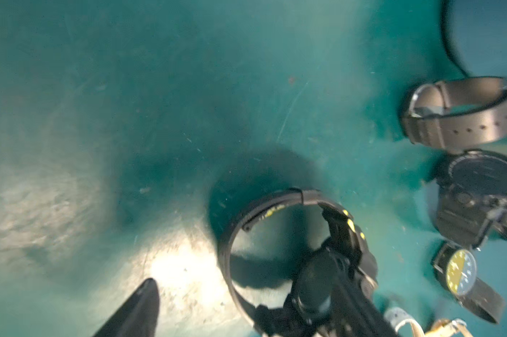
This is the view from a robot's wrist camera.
Query: How far ahead of the fingertips is the black watch located at 487,183, measured along the gripper's pointing direction?
Result: roughly 7.7 cm
Query: Say whether the arm needs to shift left or right to align with the black watch located at 487,183.
Result: right
